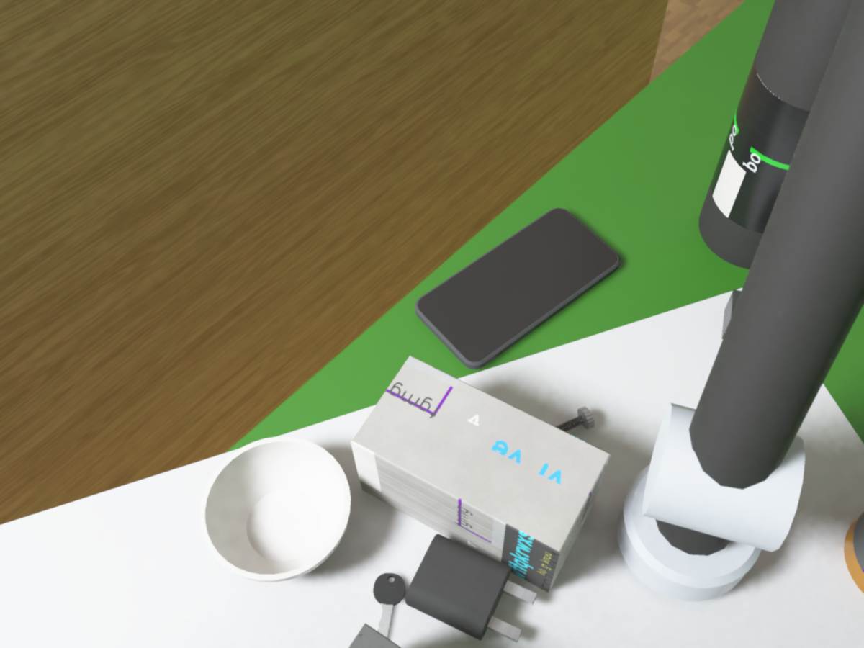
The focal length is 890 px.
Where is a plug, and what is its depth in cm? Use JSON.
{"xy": [464, 589], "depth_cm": 49.4}
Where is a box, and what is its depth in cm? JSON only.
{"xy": [479, 470], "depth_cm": 48.1}
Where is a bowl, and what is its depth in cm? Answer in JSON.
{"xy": [275, 509], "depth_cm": 54.2}
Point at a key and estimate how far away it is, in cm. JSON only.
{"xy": [388, 597], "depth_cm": 51.2}
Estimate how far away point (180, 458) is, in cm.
118.5
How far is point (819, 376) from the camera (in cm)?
37.4
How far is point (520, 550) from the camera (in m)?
0.48
